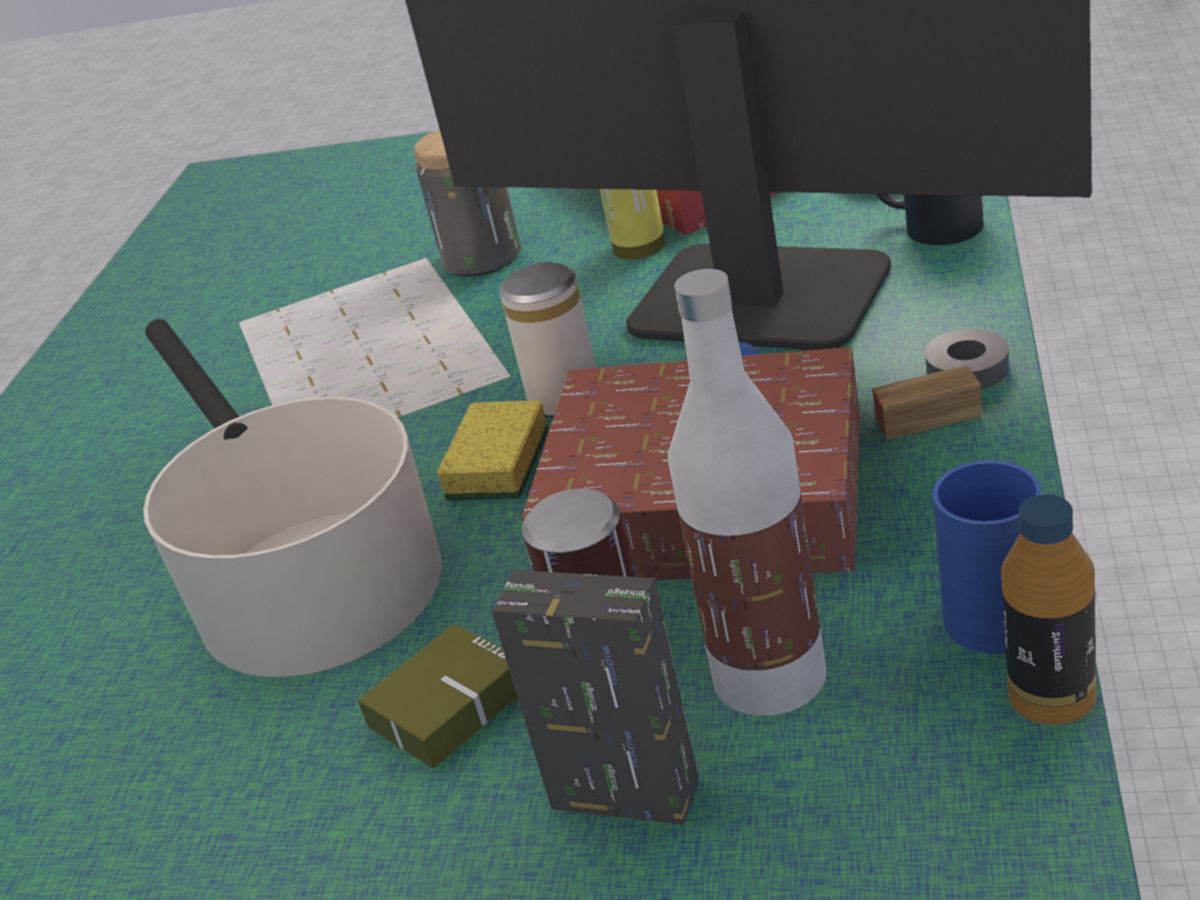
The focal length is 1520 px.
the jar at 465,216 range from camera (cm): 154.2
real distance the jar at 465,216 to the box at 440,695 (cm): 65.7
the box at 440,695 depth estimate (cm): 102.2
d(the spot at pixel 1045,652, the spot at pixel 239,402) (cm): 84.5
